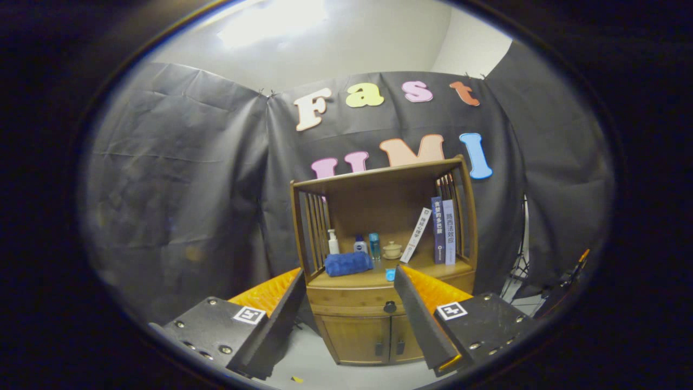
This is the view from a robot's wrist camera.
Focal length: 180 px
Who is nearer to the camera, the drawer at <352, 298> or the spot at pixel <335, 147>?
drawer at <352, 298>

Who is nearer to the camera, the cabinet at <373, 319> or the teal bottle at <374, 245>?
cabinet

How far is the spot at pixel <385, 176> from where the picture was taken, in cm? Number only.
58.8

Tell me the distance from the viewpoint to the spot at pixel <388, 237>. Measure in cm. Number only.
83.4

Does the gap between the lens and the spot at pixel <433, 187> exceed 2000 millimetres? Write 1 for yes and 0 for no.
0

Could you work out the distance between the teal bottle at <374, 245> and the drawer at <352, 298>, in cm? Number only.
32.3

